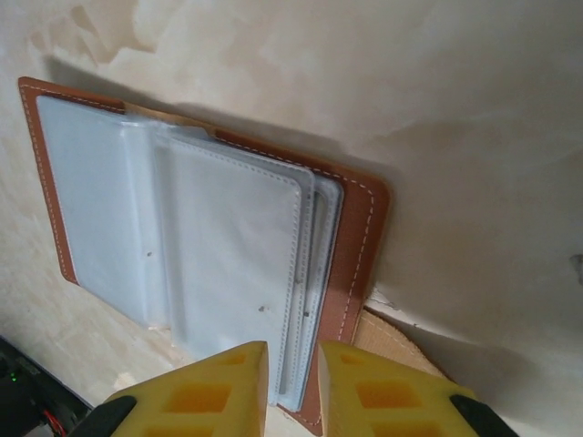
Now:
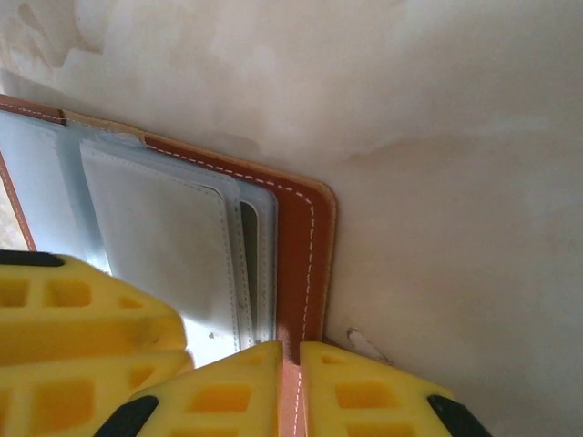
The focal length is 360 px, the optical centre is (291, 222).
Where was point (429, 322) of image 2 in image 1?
[431, 267]
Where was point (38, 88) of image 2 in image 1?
[81, 81]
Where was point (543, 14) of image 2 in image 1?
[514, 40]
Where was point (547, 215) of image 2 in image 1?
[518, 178]
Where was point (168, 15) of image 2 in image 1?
[224, 24]
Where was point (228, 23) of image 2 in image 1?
[278, 33]
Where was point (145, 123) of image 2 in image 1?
[191, 112]
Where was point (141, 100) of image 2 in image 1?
[189, 93]
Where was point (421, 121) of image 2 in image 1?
[430, 111]
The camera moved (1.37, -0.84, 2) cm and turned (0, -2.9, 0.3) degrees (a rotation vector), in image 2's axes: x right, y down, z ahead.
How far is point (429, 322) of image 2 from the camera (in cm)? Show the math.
Match in image 1: (431, 267)
Lens distortion: small
With the camera's turn undone = (431, 267) rotated by (0, 2.9, -0.3) degrees = (453, 267)
Parallax in y = 267 − 322 = -55 px
Pixels from centre = 267 − 222 = 45 px
Depth = (focal length × move down − pixels from centre × move ahead) ÷ parallax = (360 × (-0.84) − 45 × 2) ÷ (-55) = (-302.4 − 90) ÷ (-55) = -392.4 ÷ (-55) = 7.1 cm
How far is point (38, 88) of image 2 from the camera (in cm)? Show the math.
Match in image 1: (81, 81)
Lens distortion: small
With the camera's turn undone = (81, 81) rotated by (0, 2.9, -0.3) degrees = (104, 86)
Parallax in x = 104 − 38 = 66 px
Pixels from centre = 104 − 291 = -187 px
Depth = (focal length × move right − pixels from centre × move ahead) ÷ parallax = (360 × 1.37 − (-187) × 2) ÷ 66 = (493.2 − (-374)) ÷ 66 = 867.2 ÷ 66 = 13.1 cm
